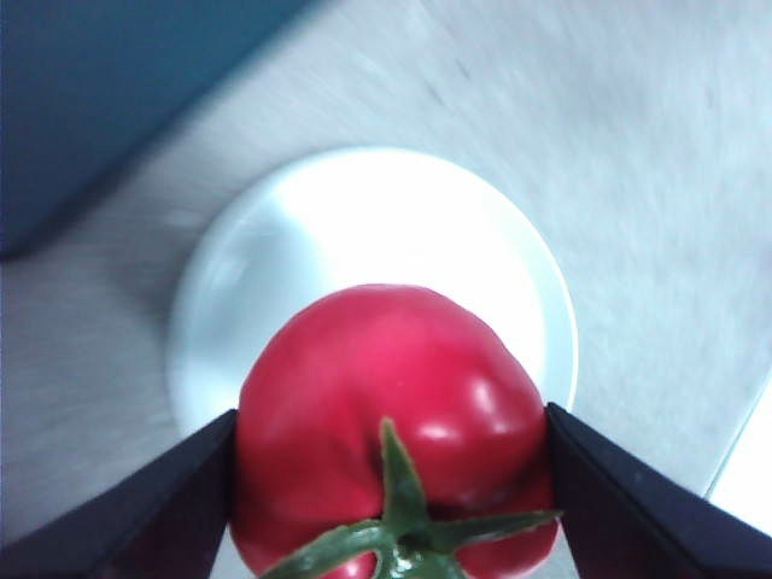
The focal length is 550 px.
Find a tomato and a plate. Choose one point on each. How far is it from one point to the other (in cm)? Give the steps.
Tomato: pixel (370, 352), depth ≈ 11.6 cm
Plate: pixel (344, 217), depth ≈ 27.4 cm
Difference across the image ≈ 5.4 cm
Depth difference = 27.4 − 11.6 = 15.8 cm
Total distance = √(difference across the image² + depth difference²) = √(5.4² + 15.8²) = 16.7 cm
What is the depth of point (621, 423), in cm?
29.6
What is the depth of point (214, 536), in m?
0.11
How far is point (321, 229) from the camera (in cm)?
27.1
